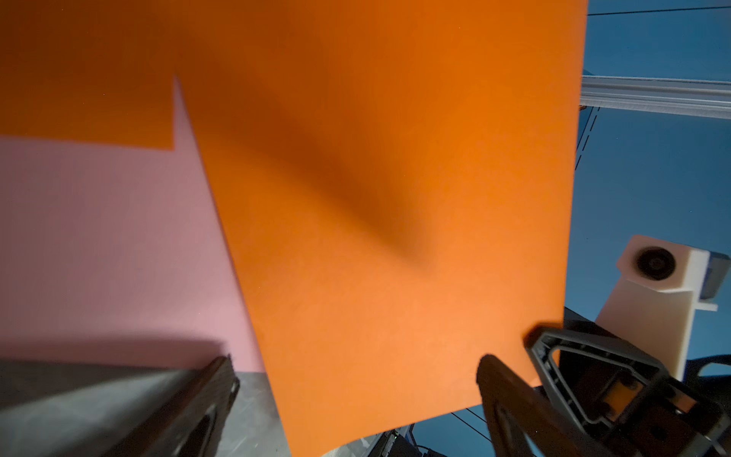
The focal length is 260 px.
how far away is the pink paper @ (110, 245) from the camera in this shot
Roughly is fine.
About 62 mm.
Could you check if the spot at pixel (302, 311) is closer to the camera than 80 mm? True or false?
False.
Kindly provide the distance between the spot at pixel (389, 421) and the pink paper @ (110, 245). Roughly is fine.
About 150 mm.
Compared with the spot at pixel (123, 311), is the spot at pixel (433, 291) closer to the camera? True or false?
False.
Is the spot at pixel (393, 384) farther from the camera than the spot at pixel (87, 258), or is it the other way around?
The spot at pixel (393, 384).
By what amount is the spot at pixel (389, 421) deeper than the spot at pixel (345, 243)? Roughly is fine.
About 40 mm.
